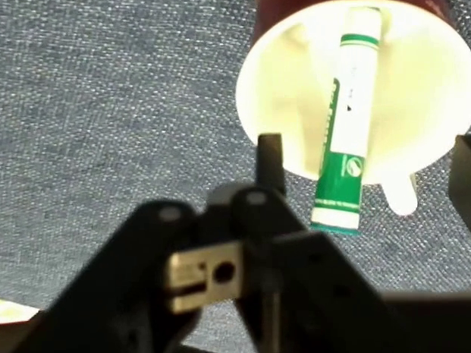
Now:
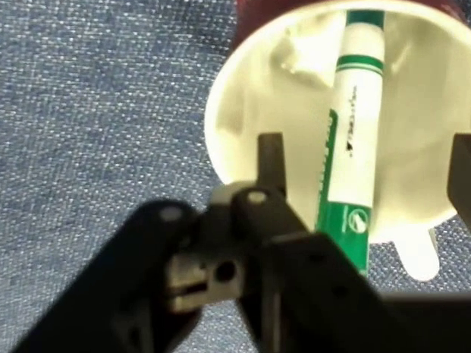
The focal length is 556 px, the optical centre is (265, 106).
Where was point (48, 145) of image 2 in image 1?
[85, 98]
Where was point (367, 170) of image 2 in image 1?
[363, 128]
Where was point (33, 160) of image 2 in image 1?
[71, 111]
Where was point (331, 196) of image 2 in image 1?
[333, 148]
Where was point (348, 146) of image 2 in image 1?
[348, 108]
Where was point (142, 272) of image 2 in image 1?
on the gripper
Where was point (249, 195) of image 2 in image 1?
on the gripper
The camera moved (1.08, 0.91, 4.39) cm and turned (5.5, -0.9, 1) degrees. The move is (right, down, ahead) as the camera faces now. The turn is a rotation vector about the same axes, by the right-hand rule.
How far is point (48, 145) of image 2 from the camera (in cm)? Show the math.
Same point in image 1: (85, 98)
Lens distortion: small
Corrected for the turn = (85, 98) rotated by (-5.5, 0.9, -1) degrees = (94, 154)
Disparity in x = 94 - 48 = 46 px
Pixels from centre = 94 - 265 = -171 px
Depth = (focal length * move right - pixels from centre * move ahead) / disparity = (556 * 1.08 - (-171) * 4.39) / 46 = (600.48 - (-750.69)) / 46 = 1351.17 / 46 = 29.4 cm
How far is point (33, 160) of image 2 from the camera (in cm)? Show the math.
Same point in image 1: (71, 111)
Lens distortion: small
Corrected for the turn = (71, 111) rotated by (-5.5, 0.9, -1) degrees = (80, 168)
Disparity in x = 80 - 33 = 47 px
Pixels from centre = 80 - 265 = -185 px
Depth = (focal length * move right - pixels from centre * move ahead) / disparity = (556 * 1.08 - (-185) * 4.39) / 47 = (600.48 - (-812.15)) / 47 = 1412.63 / 47 = 30.1 cm
